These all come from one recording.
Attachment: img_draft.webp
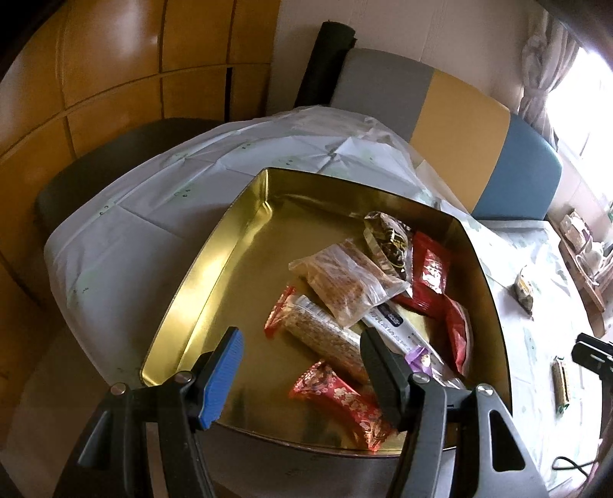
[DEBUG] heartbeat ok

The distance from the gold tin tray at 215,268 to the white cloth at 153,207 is 17 cm.
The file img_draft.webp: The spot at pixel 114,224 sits 25 cm from the camera.
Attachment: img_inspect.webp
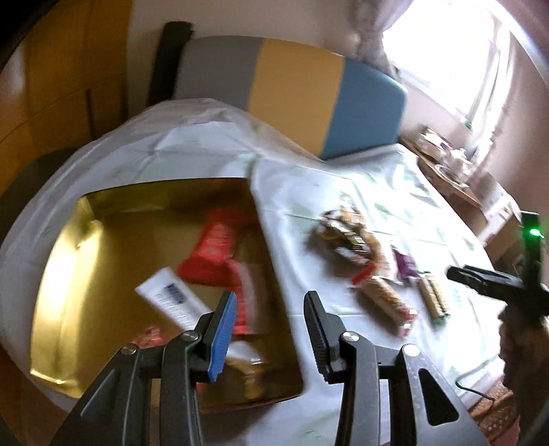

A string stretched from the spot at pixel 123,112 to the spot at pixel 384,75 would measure 150 cm.
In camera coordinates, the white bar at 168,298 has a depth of 20 cm.
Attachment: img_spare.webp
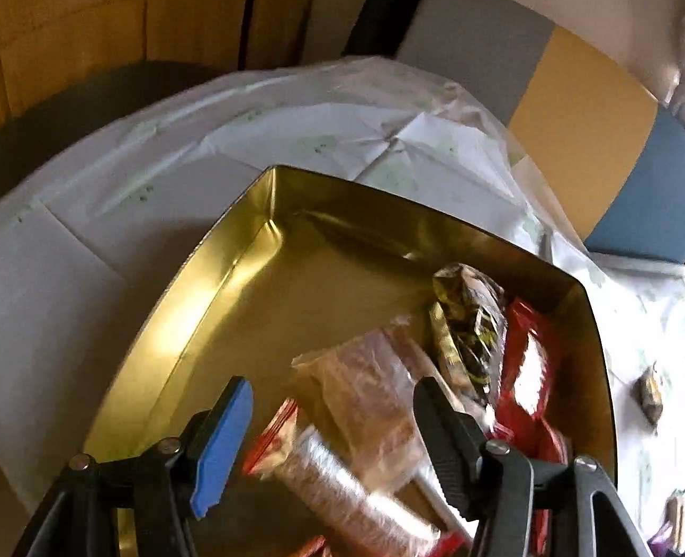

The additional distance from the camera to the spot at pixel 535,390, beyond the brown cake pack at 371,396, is 3 cm.
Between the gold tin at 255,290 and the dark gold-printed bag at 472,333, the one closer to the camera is the dark gold-printed bag.
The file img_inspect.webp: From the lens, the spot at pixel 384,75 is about 66 cm away.
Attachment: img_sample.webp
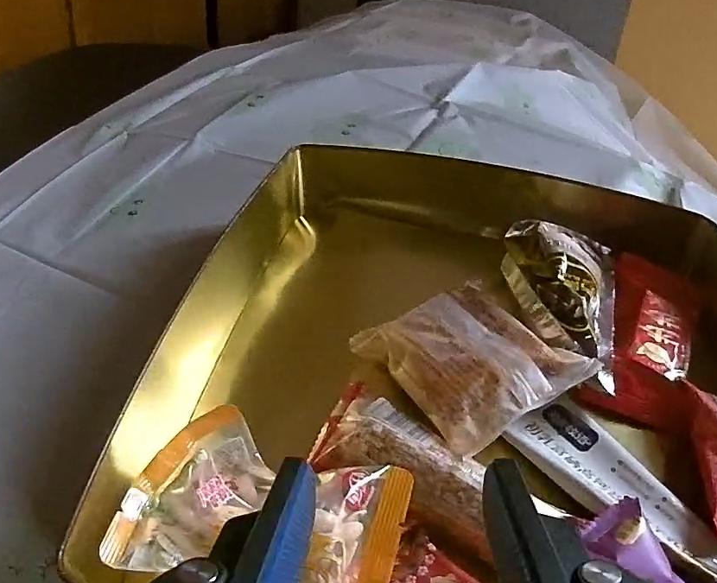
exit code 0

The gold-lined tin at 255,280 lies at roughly 29 cm from the camera.
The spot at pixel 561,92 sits 57 cm from the camera.
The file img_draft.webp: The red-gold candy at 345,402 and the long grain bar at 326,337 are 5 cm apart.
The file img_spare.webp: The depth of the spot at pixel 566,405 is 19 cm.
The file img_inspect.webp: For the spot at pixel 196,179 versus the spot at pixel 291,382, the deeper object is the spot at pixel 196,179.
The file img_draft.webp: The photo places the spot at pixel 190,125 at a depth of 56 cm.
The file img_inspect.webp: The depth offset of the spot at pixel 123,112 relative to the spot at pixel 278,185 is 53 cm.
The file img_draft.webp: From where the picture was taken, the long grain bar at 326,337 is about 17 cm away.
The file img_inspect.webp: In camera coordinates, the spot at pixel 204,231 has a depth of 26 cm.
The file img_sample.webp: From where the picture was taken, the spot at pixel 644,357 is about 23 cm away.
